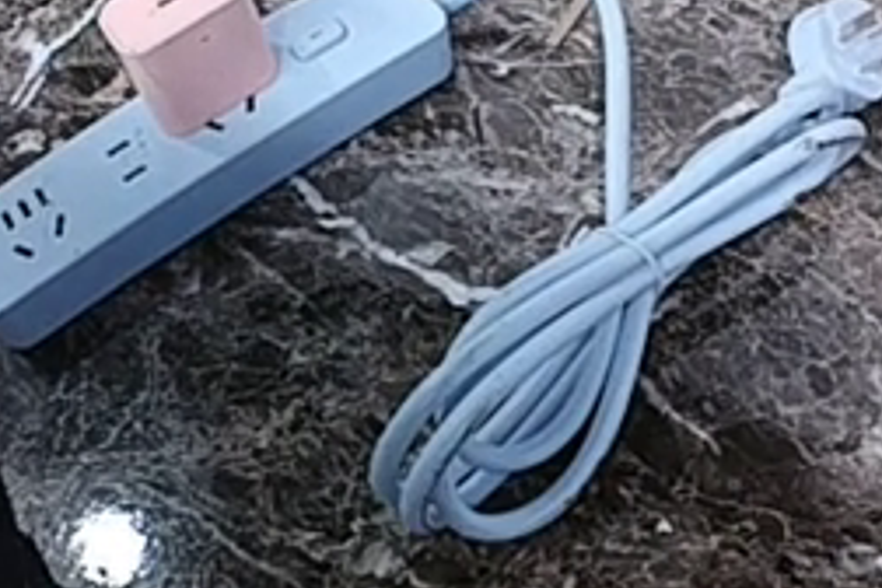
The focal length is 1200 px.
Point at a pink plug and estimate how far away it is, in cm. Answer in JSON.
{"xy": [190, 43], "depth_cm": 32.8}
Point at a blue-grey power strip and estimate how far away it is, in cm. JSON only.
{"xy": [120, 197], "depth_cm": 35.3}
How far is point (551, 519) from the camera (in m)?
0.311
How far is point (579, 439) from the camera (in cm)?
32.4
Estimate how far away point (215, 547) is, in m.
0.333
